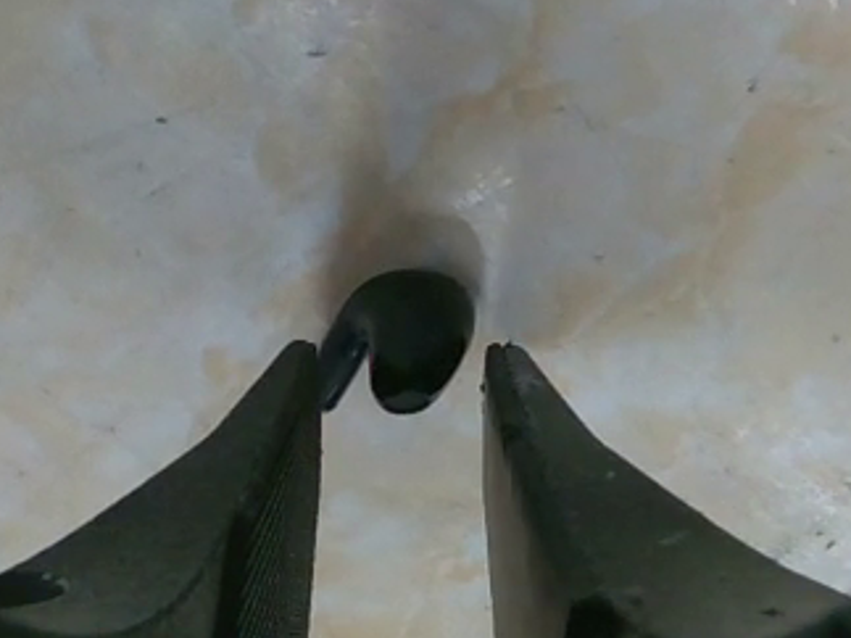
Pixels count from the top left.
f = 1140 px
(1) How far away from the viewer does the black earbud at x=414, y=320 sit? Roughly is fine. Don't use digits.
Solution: One hundred forty-nine millimetres
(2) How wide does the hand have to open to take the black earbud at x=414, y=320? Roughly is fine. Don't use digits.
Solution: Twenty-one millimetres
